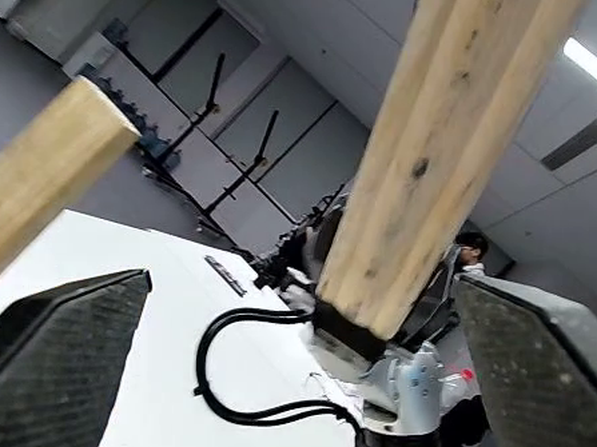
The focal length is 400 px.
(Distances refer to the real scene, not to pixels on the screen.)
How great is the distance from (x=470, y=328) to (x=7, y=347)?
0.085 meters

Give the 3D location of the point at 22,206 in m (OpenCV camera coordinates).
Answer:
(-0.120, -0.007, 0.182)

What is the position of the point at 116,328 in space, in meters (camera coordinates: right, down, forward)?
(-0.038, 0.022, 0.084)

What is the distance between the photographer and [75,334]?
0.070m

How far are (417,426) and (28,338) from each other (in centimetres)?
29.4

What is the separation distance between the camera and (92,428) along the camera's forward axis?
0.074 meters

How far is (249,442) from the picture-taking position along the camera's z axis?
0.558 meters

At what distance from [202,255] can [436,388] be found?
95.3cm

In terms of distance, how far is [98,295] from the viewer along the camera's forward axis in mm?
78

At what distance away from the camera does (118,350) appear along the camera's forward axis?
0.085 meters

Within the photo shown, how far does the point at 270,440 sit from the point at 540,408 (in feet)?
2.098

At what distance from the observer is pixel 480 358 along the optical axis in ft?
0.269

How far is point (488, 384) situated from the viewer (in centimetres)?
7.8

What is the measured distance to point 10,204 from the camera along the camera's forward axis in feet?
0.598

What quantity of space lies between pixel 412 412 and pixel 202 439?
30.9cm

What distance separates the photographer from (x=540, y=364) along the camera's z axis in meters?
0.061

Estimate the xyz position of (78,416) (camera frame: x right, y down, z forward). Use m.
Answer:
(-0.038, 0.033, 0.068)
